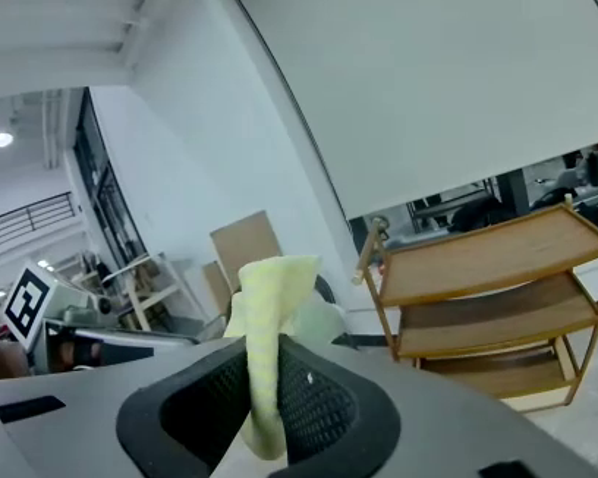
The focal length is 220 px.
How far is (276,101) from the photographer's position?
3.298ft

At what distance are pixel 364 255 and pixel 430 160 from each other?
0.680m

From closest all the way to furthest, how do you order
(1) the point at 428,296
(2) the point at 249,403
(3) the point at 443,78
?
1. (2) the point at 249,403
2. (1) the point at 428,296
3. (3) the point at 443,78

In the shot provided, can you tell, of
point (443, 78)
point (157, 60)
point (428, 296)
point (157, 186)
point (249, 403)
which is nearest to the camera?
point (249, 403)

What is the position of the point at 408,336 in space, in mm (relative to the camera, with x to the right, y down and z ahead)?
(374, 326, 701)

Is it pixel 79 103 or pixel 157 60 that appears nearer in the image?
pixel 157 60

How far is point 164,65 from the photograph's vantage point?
1190 mm

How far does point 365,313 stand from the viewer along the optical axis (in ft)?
3.918

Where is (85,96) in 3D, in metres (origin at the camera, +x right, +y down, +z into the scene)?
(-3.991, -2.780, 2.594)

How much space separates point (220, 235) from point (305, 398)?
1573 millimetres

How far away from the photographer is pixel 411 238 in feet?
5.030

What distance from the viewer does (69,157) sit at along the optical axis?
3.582 m

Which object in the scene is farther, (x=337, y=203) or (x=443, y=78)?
(x=337, y=203)

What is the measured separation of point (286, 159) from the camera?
1077mm

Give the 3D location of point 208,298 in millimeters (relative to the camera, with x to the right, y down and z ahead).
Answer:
(-761, 520, 1771)

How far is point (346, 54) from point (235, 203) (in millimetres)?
1059

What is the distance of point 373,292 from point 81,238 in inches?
268.84

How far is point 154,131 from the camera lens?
150.8 cm

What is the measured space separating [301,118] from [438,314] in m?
1.138

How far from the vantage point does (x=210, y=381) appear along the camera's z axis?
0.069m

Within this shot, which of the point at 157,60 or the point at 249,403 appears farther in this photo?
the point at 157,60

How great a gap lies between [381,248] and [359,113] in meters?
0.693

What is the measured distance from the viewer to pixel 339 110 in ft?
3.476
